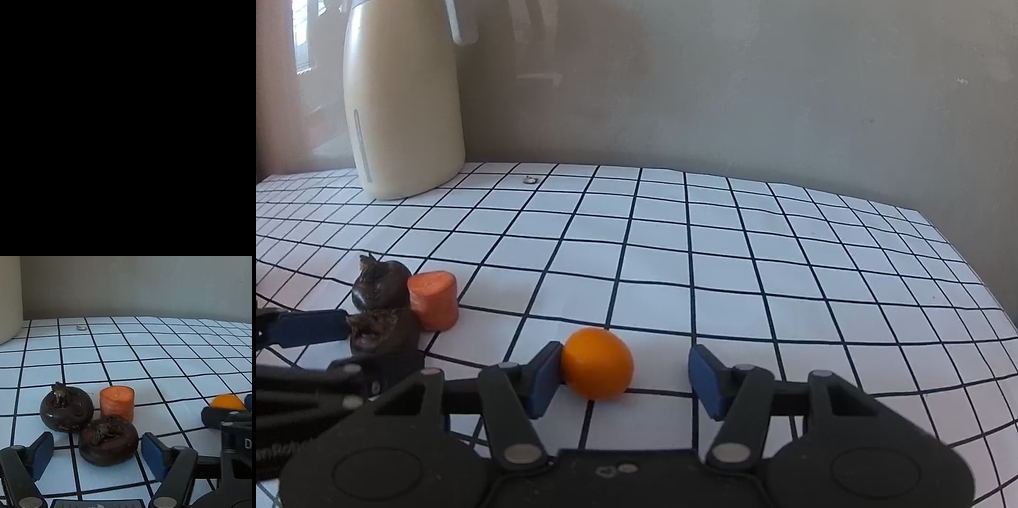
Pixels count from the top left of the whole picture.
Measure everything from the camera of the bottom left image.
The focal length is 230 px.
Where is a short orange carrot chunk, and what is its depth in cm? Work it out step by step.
Location: (117, 402)
Endpoints: (99, 402), (134, 404)
Apparent size = √((134 - 99)² + (404 - 402)²) = 35 px
Real size ≈ 2.9 cm
Distance = focal length × real size / apparent size = 230 × 2.9 / 35 = 19.1 cm
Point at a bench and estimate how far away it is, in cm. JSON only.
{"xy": [190, 360], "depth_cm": 29.6}
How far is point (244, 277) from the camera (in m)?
0.421
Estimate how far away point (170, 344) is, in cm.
33.1
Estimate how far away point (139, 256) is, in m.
0.374
